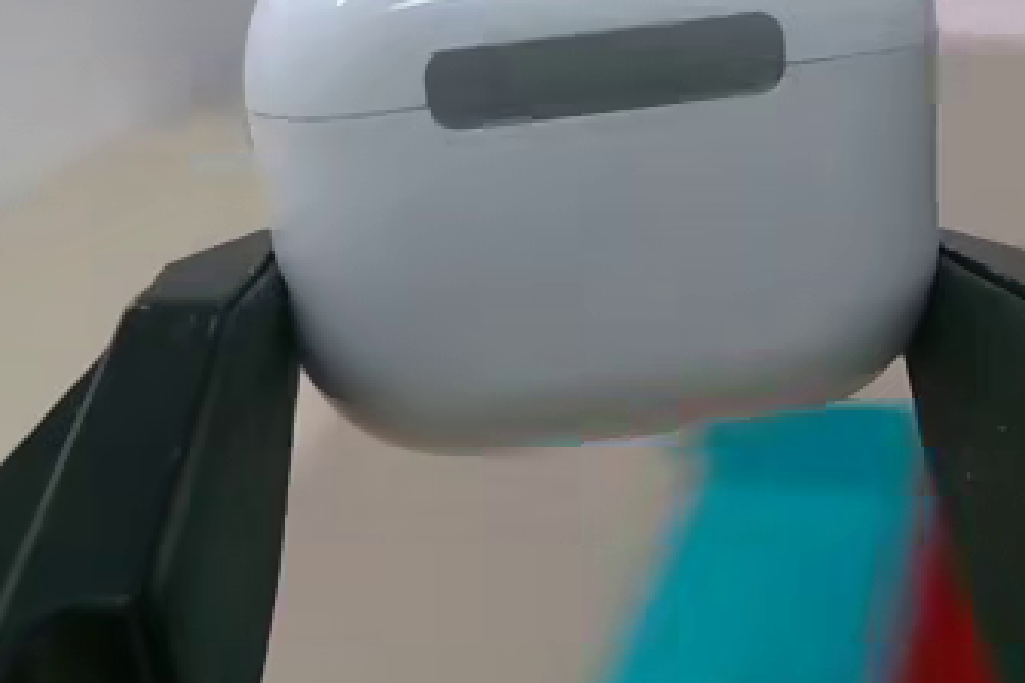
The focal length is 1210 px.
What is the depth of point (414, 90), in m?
0.082
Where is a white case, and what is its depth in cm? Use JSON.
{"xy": [595, 124], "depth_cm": 8.3}
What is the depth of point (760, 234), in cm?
8.5
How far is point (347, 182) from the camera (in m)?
0.084
